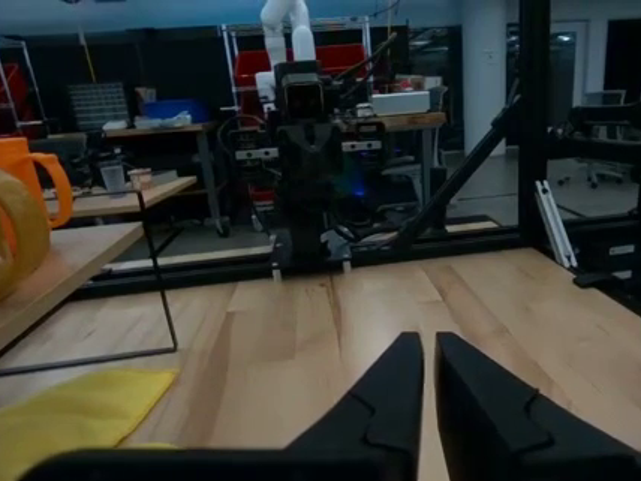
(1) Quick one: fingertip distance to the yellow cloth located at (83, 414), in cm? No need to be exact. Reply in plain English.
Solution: It measures 43 centimetres.
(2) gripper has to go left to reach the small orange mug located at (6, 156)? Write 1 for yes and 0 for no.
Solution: 1
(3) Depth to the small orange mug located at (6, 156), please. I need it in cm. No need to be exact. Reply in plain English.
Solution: The small orange mug located at (6, 156) sits about 38 centimetres away.
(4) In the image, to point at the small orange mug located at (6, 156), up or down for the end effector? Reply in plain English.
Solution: Head up to aim at the small orange mug located at (6, 156).
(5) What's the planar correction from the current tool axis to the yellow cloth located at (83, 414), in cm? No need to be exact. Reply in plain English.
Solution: In gripper coordinates, pointing the fingers straight at the yellow cloth located at (83, 414) calls for a shift of 28 centimetres left and 20 centimetres down.
